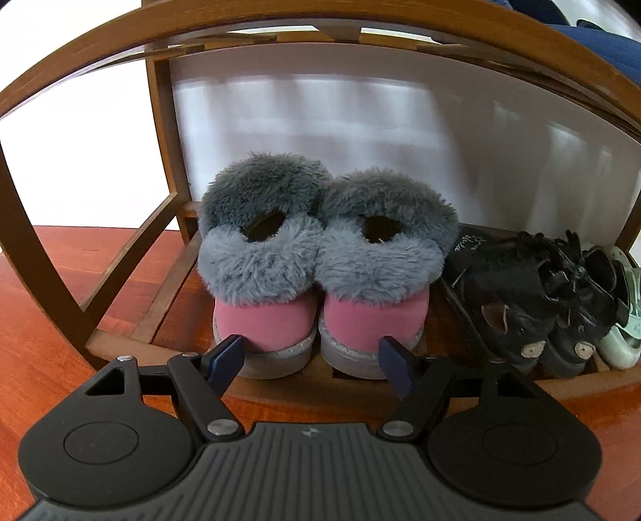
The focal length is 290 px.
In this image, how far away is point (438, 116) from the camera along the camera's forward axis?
250 millimetres

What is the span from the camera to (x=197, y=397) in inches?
2.60

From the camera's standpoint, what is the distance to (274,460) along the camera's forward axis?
0.152 ft

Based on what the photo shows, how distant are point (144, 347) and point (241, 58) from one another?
0.893ft

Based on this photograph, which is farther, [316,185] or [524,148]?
[524,148]

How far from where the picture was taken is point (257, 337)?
0.498 ft

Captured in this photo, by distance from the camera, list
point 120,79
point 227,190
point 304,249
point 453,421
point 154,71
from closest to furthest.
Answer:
point 453,421 < point 304,249 < point 227,190 < point 154,71 < point 120,79

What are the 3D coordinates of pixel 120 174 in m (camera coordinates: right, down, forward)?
(-0.268, -0.130, 0.334)

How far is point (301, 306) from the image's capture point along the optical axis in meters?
0.152

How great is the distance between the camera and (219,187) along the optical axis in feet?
0.530

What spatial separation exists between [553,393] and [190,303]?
34.7cm

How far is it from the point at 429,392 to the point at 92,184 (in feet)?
1.611

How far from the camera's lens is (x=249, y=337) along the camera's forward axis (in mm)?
152

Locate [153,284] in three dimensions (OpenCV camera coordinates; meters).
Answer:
(-0.186, 0.019, 0.309)

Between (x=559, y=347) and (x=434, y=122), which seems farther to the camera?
(x=434, y=122)

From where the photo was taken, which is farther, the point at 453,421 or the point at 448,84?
the point at 448,84

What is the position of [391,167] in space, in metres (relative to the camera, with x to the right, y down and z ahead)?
(0.082, -0.107, 0.297)

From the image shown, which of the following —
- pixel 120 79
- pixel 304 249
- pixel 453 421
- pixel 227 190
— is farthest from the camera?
pixel 120 79

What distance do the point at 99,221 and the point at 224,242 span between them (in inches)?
15.78

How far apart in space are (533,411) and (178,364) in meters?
0.100

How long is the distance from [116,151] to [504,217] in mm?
510

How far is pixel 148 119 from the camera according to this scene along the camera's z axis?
279 mm

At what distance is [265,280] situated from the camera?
0.451 feet
